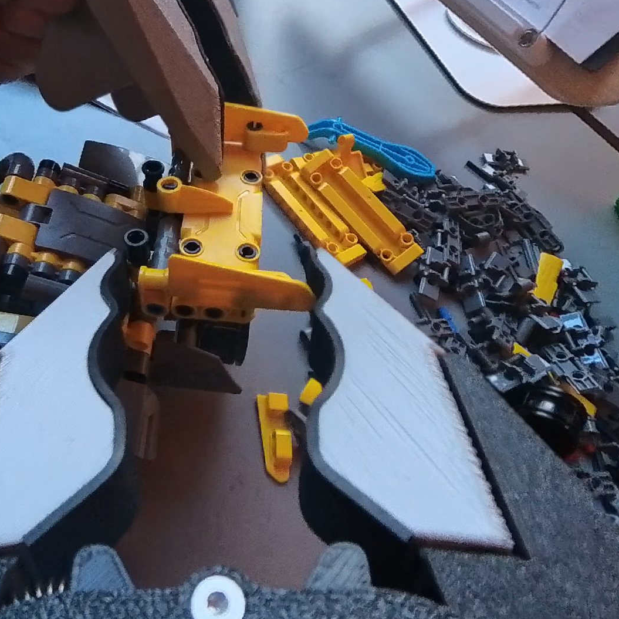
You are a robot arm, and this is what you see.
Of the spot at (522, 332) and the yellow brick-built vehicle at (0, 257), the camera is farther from the spot at (522, 332).
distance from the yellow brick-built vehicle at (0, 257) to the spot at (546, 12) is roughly 385 mm
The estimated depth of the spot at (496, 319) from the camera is 294 mm.
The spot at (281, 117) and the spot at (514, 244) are 245 mm apart.
